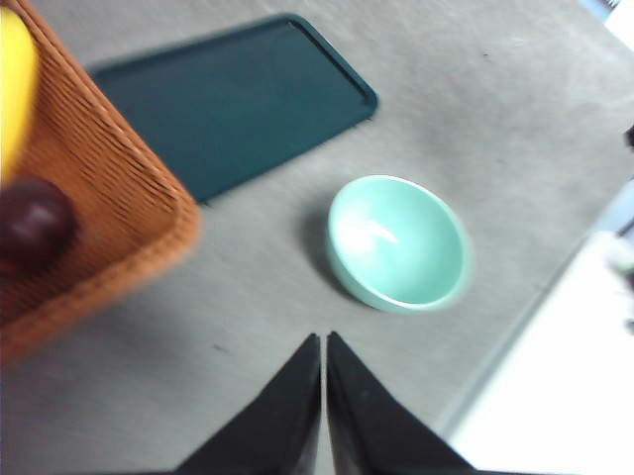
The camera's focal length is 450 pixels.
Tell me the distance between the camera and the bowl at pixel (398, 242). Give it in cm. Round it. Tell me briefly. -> Looks like 43 cm.
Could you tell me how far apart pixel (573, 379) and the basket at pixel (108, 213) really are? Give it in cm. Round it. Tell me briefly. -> I get 43 cm.
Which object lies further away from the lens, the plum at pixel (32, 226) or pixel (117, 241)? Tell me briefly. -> That would be pixel (117, 241).
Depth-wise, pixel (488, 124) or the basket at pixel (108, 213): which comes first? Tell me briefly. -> I'd say the basket at pixel (108, 213).
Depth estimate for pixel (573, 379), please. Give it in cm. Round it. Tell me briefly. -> I'd estimate 42 cm.
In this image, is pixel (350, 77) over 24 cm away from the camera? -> yes
